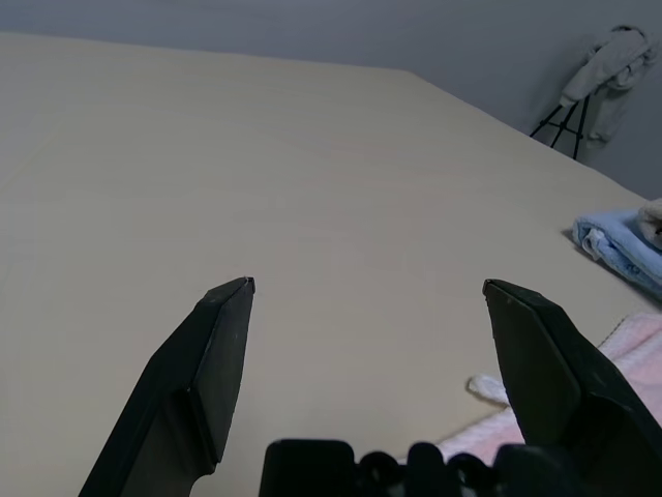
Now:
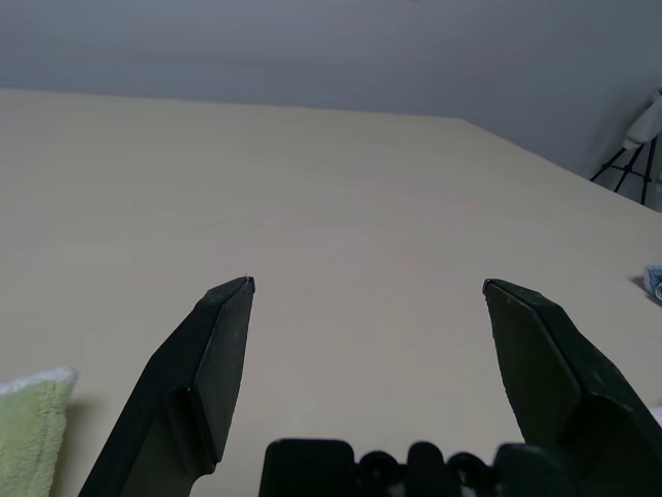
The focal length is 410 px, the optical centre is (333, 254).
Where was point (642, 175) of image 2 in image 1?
[575, 132]
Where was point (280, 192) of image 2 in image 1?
[213, 146]
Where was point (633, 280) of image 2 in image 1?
[563, 232]
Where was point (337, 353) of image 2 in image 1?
[271, 318]
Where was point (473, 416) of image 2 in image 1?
[409, 375]
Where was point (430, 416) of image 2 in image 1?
[367, 378]
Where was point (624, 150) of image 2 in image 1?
[560, 107]
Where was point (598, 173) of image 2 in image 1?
[536, 129]
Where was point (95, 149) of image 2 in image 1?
out of view
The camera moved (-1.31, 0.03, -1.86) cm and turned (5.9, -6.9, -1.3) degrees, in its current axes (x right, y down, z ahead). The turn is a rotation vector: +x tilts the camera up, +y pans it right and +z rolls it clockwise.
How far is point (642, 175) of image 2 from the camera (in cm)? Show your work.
In image 1: (575, 132)
Lens distortion: small
Corrected for the turn = (575, 132) rotated by (-5.9, 6.9, 1.3) degrees = (642, 175)
Parallax in x = 642 - 642 = 0 px, too small to triangulate
Depth ≈ 216.7 cm
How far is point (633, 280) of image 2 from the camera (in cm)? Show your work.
In image 1: (563, 232)
Lens distortion: small
Corrected for the turn = (563, 232) rotated by (-5.9, 6.9, 1.3) degrees = (633, 280)
Parallax in x = 633 - 633 = 0 px, too small to triangulate
Depth ≈ 47.5 cm
